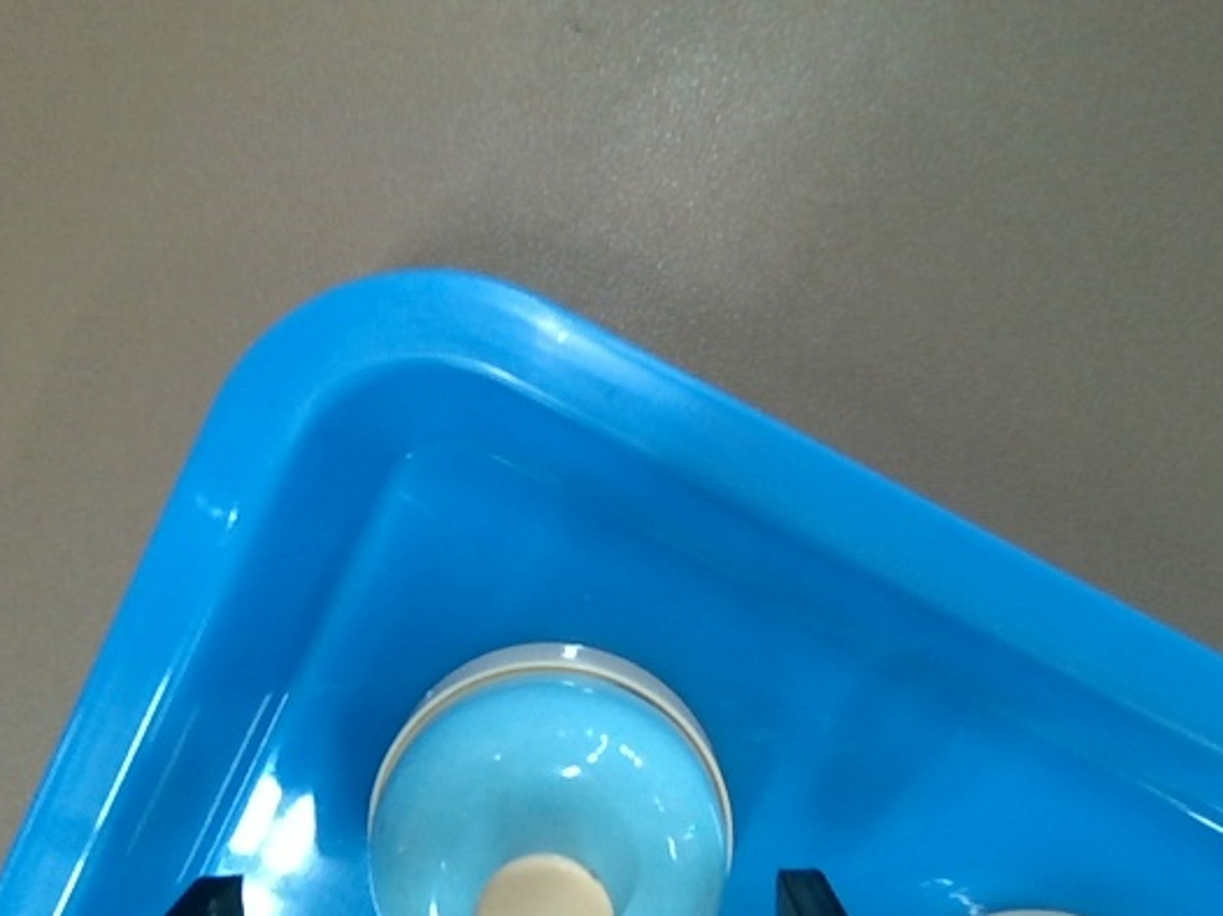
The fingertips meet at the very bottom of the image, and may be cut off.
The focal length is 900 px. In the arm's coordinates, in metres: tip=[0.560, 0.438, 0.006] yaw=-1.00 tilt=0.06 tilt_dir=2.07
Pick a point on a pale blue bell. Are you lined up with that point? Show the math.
Pale blue bell: pixel (549, 840)
Spot straight below the gripper: (511, 889)
Error right in the picture ~ 0.009 m
Error up in the picture ~ 0.022 m
Picture right, in the arm's axes = (cos(yaw), sin(yaw)) = (cos(-1.00), sin(-1.00)) = (0.540, -0.841)
Picture up, in the arm's axes = (-sin(yaw), cos(yaw)) = (0.841, 0.540)
Move = error right * picture right + error up * picture up = 0.009 * (0.540, -0.841) + 0.022 * (0.841, 0.540) = (0.023, 0.004) m
New position = tip + move = (0.560, 0.438) + (0.023, 0.004) = (0.583, 0.442) m
Distance to move = sqrt(0.023**2 + 0.004**2) = 0.023 m
Lined up (within 0.02 m)? 0.023 >= 0.02, so no
